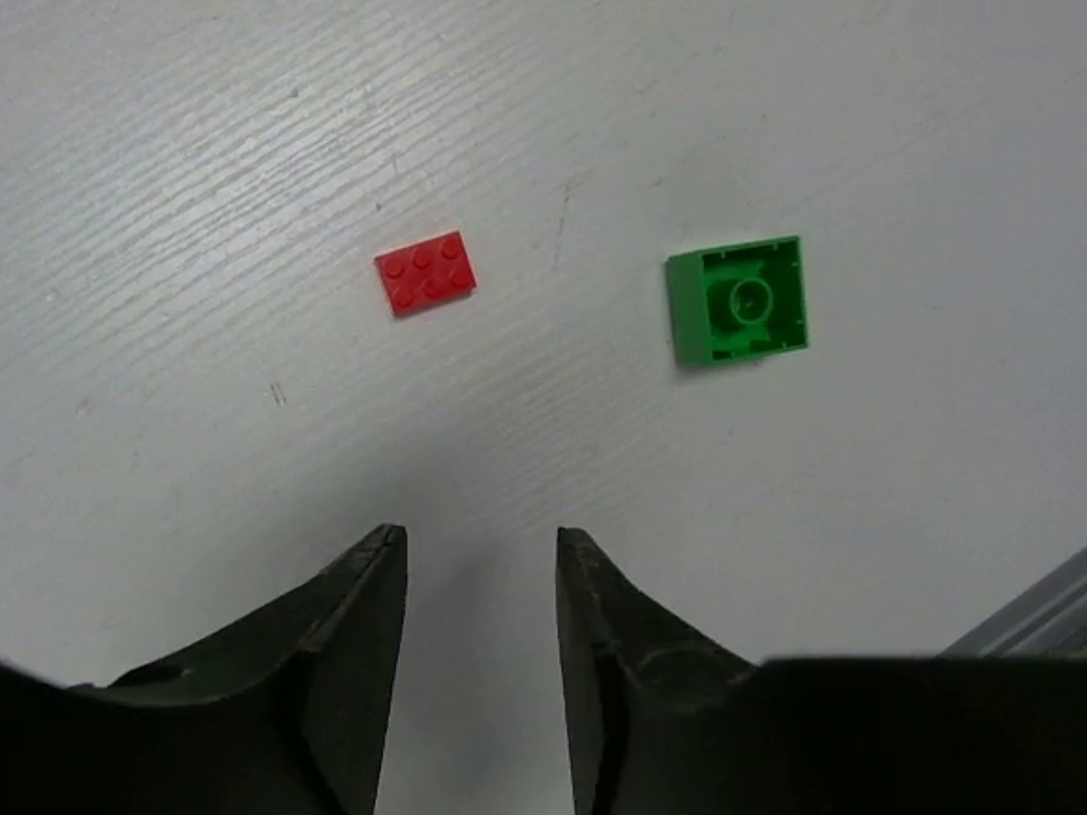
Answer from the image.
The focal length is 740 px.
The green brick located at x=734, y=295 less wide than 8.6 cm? Yes.
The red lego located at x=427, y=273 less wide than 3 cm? Yes.
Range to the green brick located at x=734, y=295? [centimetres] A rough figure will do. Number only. 21
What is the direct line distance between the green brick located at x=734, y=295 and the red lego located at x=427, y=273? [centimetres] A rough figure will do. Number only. 9
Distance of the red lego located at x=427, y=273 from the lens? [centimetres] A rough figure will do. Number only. 20
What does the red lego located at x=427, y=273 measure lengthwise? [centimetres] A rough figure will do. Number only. 2
